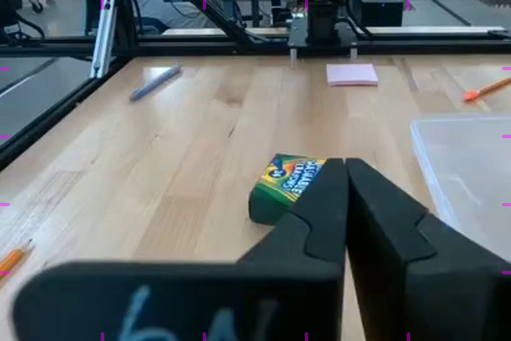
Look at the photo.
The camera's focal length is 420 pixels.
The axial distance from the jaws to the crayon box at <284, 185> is 21.7 cm.
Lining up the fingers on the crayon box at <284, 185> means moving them 2.6 cm left and 12.7 cm down.
